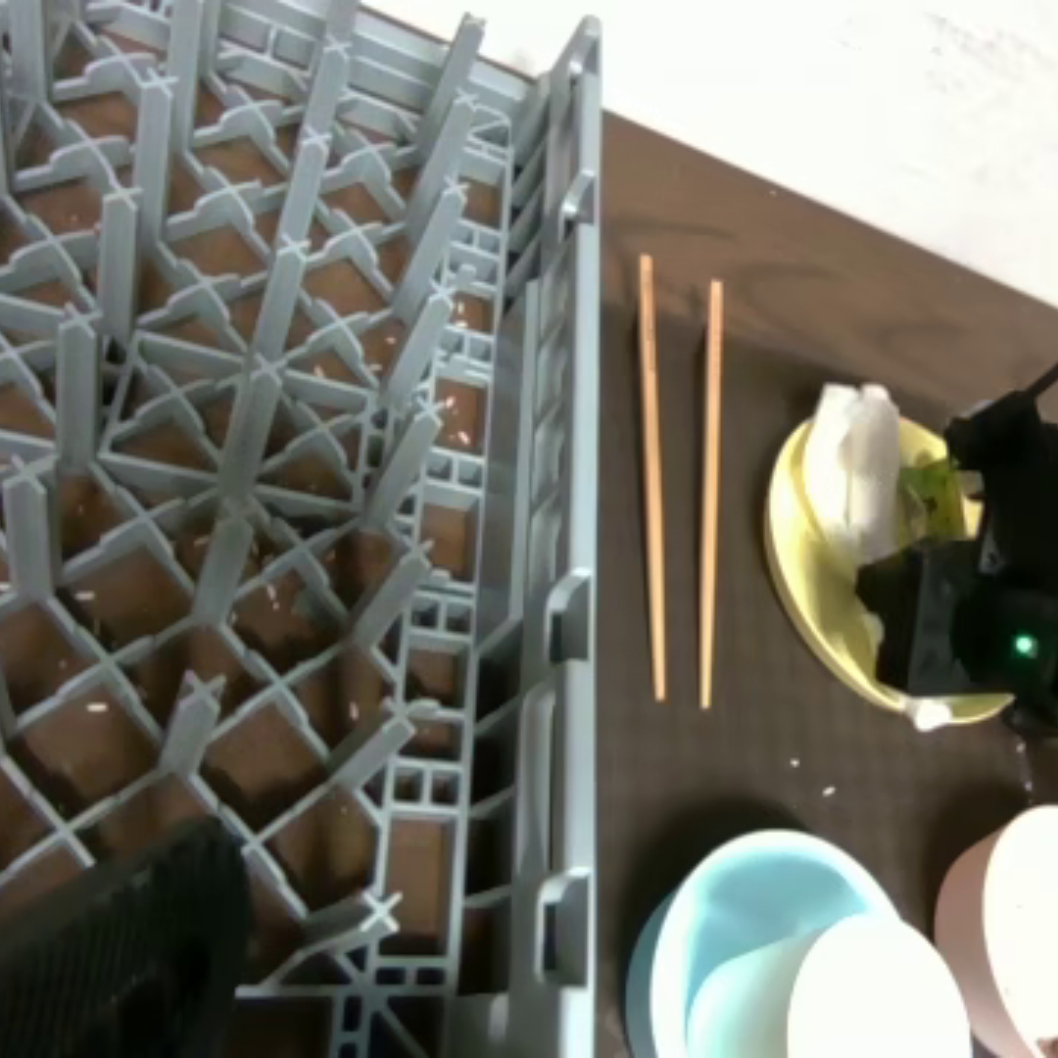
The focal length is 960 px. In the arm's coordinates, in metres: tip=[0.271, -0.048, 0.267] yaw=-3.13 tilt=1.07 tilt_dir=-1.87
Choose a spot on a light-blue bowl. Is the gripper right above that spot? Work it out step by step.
Light-blue bowl: pixel (777, 883)
Where the gripper would land: (248, 1013)
Gap right in the image ≈ 0.184 m
Gap up in the image ≈ 0.053 m
Image right, in the arm's axes = (cos(yaw), sin(yaw)) = (cos(-3.13), sin(-3.13)) = (-1.000, -0.012)
Image up, in the arm's axes = (-sin(yaw), cos(yaw)) = (0.012, -1.000)
Move = gap right × image right + gap up × image up = 0.184 × (-1.000, -0.012) + 0.053 × (0.012, -1.000) = (-0.183, -0.055) m
Target = tip + move = (0.271, -0.048) + (-0.183, -0.055) = (0.088, -0.103) m
Distance to move = √((-0.183)² + (-0.055)²) = 0.191 m
Lined up (within 0.02 m)? 0.191 ≥ 0.02, so no
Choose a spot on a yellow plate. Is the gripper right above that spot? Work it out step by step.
Yellow plate: pixel (824, 606)
Where the gripper would land: (248, 1013)
Gap right in the image ≈ 0.232 m
Gap up in the image ≈ 0.193 m
Image right, in the arm's axes = (cos(yaw), sin(yaw)) = (cos(-3.13), sin(-3.13)) = (-1.000, -0.012)
Image up, in the arm's axes = (-sin(yaw), cos(yaw)) = (0.012, -1.000)
Move = gap right × image right + gap up × image up = 0.232 × (-1.000, -0.012) + 0.193 × (0.012, -1.000) = (-0.230, -0.196) m
Target = tip + move = (0.271, -0.048) + (-0.230, -0.196) = (0.041, -0.244) m
Distance to move = √((-0.230)² + (-0.196)²) = 0.302 m
Lined up (within 0.02 m)? 0.302 ≥ 0.02, so no
